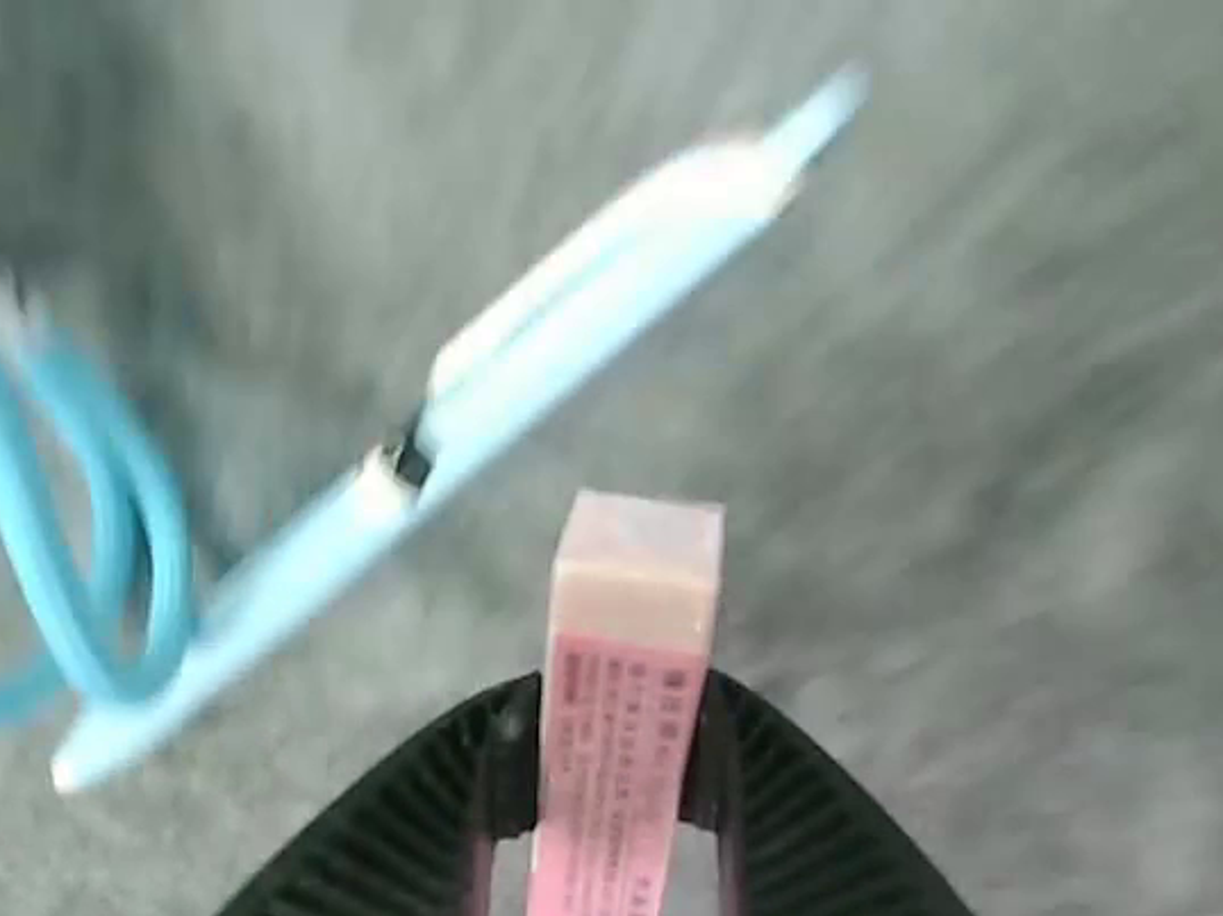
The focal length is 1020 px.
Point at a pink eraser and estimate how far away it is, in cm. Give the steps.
Pixel: (621, 728)
Opposite edges: (540, 727), (690, 744)
Size in the image = √((690 − 540)² + (744 − 727)²) = 151 px
Actual size ≈ 1.7 cm
Depth = focal length × actual size ÷ size in the image = 1020 × 1.7 ÷ 151 = 11.5 cm
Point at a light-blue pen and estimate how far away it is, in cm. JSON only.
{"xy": [498, 435], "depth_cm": 13.9}
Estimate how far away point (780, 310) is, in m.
0.139
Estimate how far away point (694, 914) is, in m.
0.175
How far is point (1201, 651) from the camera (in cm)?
15.8
